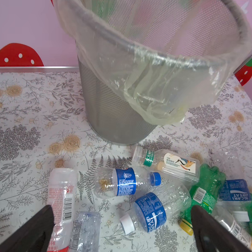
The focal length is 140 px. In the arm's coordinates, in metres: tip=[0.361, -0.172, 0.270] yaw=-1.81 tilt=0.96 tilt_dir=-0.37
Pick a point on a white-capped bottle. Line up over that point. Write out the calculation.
White-capped bottle: pixel (150, 210)
Going straight down, the gripper lands at: (100, 213)
Offset right in the image ≈ 0.096 m
Offset up in the image ≈ 0.003 m
Image right, in the arm's axes = (cos(yaw), sin(yaw)) = (cos(-1.81), sin(-1.81)) = (-0.237, -0.972)
Image up, in the arm's axes = (-sin(yaw), cos(yaw)) = (0.972, -0.237)
Move = offset right × image right + offset up × image up = 0.096 × (-0.237, -0.972) + 0.003 × (0.972, -0.237) = (-0.020, -0.094) m
New position = tip + move = (0.361, -0.172) + (-0.020, -0.094) = (0.341, -0.266) m
Length of the move = √((-0.020)² + (-0.094)²) = 0.096 m
Already lined up (within 0.02 m)? 0.096 ≥ 0.02, so no
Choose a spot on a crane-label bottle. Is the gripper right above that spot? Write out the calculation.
Crane-label bottle: pixel (176, 164)
Going straight down, the gripper lands at: (100, 213)
Offset right in the image ≈ 0.170 m
Offset up in the image ≈ 0.094 m
Image right, in the arm's axes = (cos(yaw), sin(yaw)) = (cos(-1.81), sin(-1.81)) = (-0.237, -0.972)
Image up, in the arm's axes = (-sin(yaw), cos(yaw)) = (0.972, -0.237)
Move = offset right × image right + offset up × image up = 0.170 × (-0.237, -0.972) + 0.094 × (0.972, -0.237) = (0.051, -0.188) m
New position = tip + move = (0.361, -0.172) + (0.051, -0.188) = (0.412, -0.360) m
Length of the move = √(0.051² + (-0.188)²) = 0.195 m
Lined up (within 0.02 m)? 0.195 ≥ 0.02, so no
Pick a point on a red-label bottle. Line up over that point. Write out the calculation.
Red-label bottle: pixel (60, 196)
Going straight down, the gripper lands at: (100, 213)
Offset right in the image ≈ -0.081 m
Offset up in the image ≈ 0.028 m
Image right, in the arm's axes = (cos(yaw), sin(yaw)) = (cos(-1.81), sin(-1.81)) = (-0.237, -0.972)
Image up, in the arm's axes = (-sin(yaw), cos(yaw)) = (0.972, -0.237)
Move = offset right × image right + offset up × image up = -0.081 × (-0.237, -0.972) + 0.028 × (0.972, -0.237) = (0.046, 0.072) m
New position = tip + move = (0.361, -0.172) + (0.046, 0.072) = (0.407, -0.100) m
Length of the move = √(0.046² + 0.072²) = 0.085 m
Already lined up (within 0.02 m)? 0.085 ≥ 0.02, so no
